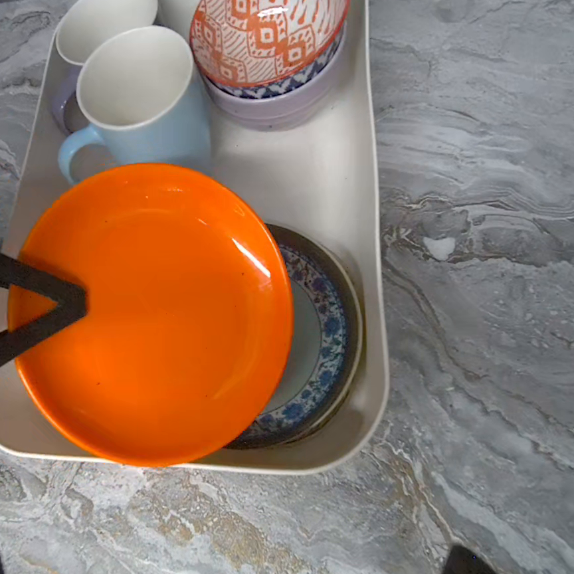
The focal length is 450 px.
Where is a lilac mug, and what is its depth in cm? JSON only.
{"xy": [121, 7], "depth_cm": 36.0}
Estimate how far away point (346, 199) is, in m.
0.35
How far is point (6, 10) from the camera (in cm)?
53.5
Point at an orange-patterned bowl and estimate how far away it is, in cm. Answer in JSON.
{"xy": [267, 26], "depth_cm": 36.2}
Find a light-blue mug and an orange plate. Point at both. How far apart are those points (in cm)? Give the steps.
Light-blue mug: at (139, 71), depth ≈ 32.1 cm
Orange plate: at (152, 381), depth ≈ 23.4 cm
Difference in the image plane ≈ 19.8 cm
Depth difference = 32.1 - 23.4 = 8.7 cm
Total distance = √(difference in the image plane² + depth difference²) = √(19.8² + 8.7²) = 21.6 cm
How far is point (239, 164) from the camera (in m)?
0.39
